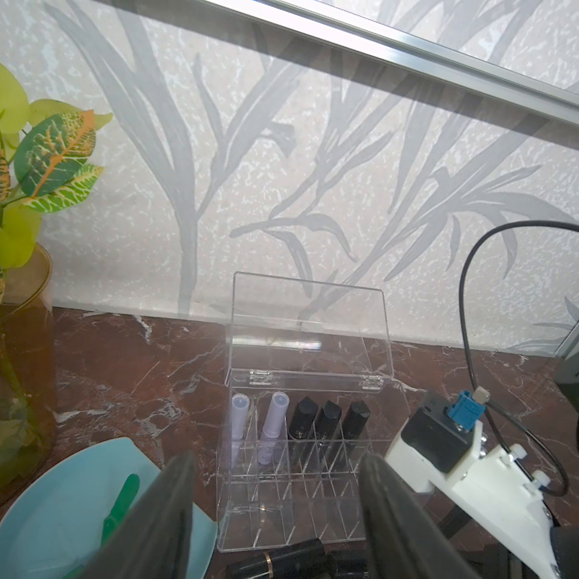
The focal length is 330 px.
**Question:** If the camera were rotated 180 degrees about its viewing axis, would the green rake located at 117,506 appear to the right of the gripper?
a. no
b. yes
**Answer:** b

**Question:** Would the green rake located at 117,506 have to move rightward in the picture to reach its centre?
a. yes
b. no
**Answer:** a

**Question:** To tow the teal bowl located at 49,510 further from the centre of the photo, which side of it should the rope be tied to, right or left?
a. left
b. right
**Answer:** a

